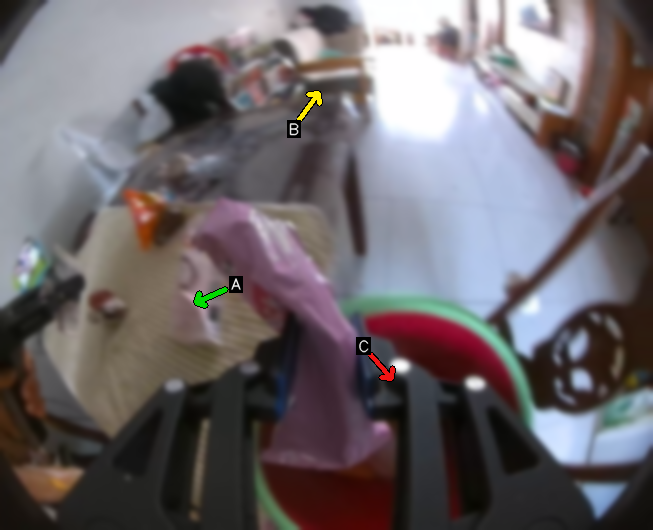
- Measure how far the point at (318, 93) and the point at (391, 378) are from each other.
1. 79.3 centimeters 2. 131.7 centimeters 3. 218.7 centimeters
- 3
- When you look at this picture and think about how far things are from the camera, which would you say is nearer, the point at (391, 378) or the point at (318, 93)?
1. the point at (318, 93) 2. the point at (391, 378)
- 2
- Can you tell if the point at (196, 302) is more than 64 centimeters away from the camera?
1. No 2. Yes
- 1
